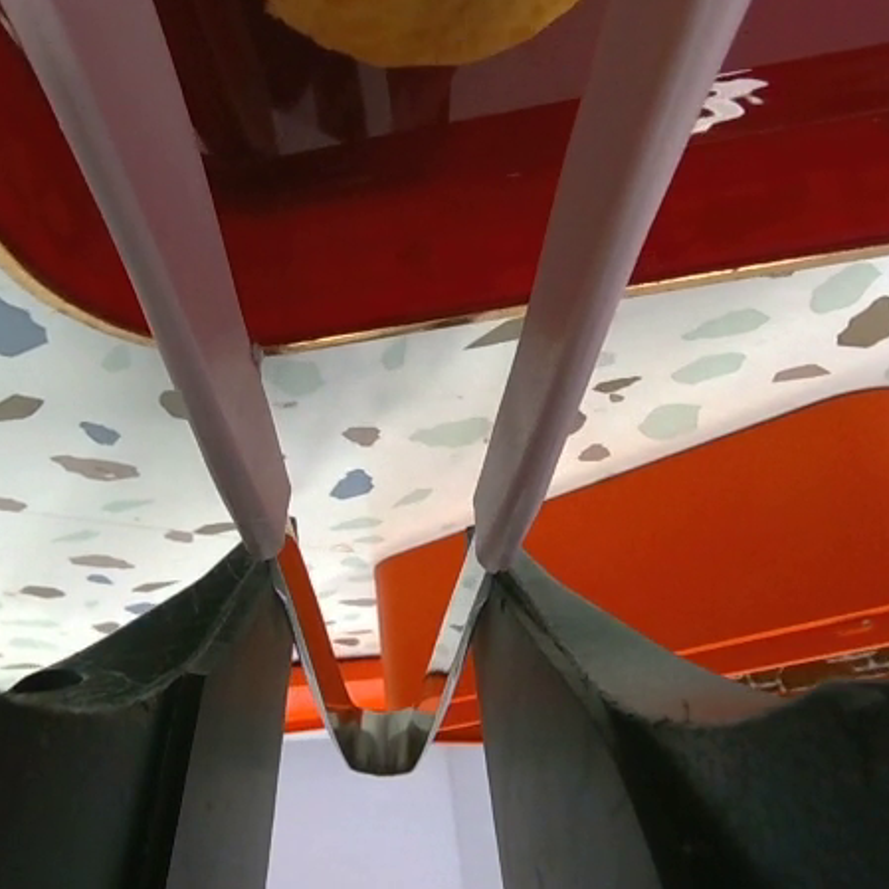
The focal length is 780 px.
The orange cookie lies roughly 96 mm from the fingertips.
